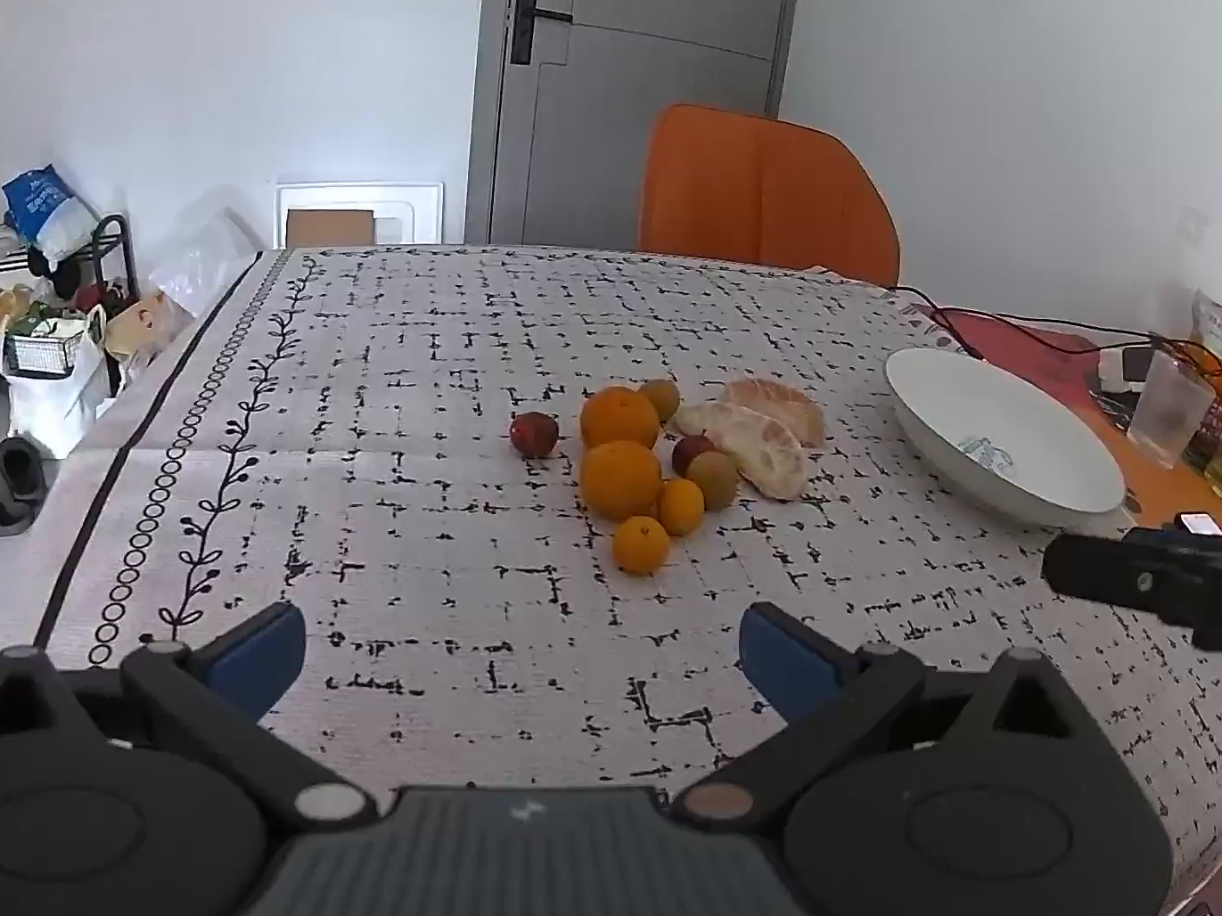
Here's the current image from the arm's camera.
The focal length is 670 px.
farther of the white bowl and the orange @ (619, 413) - the white bowl
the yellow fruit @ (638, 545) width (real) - 0.025 meters
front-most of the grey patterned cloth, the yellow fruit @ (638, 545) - the yellow fruit
